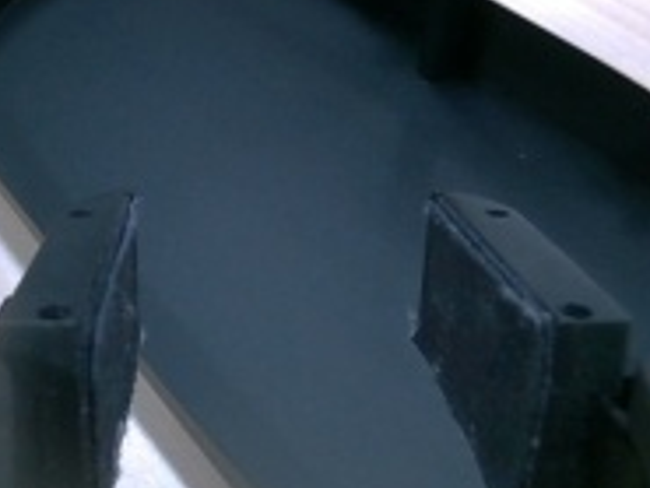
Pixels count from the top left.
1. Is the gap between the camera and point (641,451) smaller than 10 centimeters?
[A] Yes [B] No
[A]
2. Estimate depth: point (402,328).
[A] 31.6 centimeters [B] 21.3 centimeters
[B]
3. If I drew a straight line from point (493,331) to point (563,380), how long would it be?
1.1 centimeters.
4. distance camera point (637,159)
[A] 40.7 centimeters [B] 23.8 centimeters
[B]
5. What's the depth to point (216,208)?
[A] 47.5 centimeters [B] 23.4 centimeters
[B]
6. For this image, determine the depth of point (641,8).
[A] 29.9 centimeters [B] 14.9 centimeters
[A]
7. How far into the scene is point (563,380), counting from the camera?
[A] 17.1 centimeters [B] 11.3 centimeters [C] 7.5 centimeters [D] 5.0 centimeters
[C]
